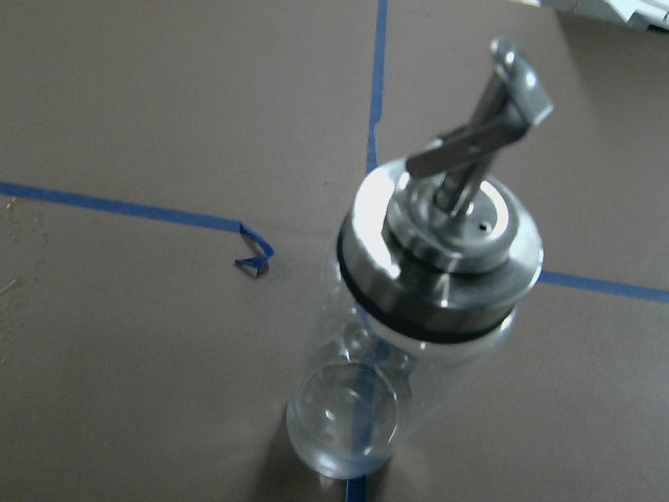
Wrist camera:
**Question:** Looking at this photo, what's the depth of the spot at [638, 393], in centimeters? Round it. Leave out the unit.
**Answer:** 29

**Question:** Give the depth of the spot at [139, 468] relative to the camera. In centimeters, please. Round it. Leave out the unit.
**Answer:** 23

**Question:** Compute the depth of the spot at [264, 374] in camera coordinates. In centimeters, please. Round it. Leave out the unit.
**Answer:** 26

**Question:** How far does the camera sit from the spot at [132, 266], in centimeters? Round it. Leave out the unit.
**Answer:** 29

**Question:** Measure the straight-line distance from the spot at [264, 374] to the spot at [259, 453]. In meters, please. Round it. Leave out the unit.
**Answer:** 0.04

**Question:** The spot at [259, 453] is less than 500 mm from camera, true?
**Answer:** yes

